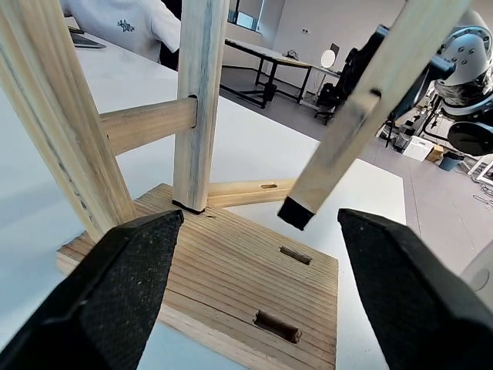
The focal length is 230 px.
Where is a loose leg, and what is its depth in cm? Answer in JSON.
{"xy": [251, 189], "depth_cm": 35.7}
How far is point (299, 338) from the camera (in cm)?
18.9
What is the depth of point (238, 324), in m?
0.18
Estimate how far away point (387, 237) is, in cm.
6.6
